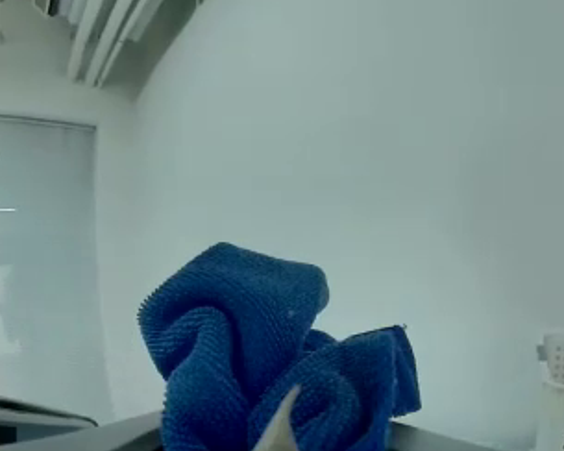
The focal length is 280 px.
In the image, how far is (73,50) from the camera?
1423mm

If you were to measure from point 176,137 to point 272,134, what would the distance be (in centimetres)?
71.2

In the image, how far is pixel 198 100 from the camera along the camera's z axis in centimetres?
122.0

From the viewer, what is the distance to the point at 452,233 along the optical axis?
20.06 inches

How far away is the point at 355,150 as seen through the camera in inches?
26.35

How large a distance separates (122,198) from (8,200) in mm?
768

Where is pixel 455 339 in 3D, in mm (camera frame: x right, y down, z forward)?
(345, 211, 478)

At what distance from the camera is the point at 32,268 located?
1.353m

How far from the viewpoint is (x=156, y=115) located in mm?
1582

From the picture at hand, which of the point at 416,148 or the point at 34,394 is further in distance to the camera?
the point at 34,394

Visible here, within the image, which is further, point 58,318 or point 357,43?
point 58,318

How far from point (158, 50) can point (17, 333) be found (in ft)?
6.848

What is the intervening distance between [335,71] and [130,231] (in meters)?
1.619

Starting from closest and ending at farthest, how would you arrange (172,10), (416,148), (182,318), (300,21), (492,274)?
(182,318)
(492,274)
(416,148)
(300,21)
(172,10)

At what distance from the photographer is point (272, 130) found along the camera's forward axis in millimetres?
871

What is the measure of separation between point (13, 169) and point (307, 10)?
1.882m

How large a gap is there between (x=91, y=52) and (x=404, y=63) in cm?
199.2

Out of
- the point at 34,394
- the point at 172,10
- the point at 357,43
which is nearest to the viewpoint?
the point at 357,43

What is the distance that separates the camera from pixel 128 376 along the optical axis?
1.586m

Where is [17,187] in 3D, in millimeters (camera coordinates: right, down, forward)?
(-1659, -299, 1350)

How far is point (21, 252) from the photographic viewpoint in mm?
1320

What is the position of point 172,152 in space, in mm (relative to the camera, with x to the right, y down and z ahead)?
(-547, -383, 1357)

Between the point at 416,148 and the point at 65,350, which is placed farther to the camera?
the point at 65,350
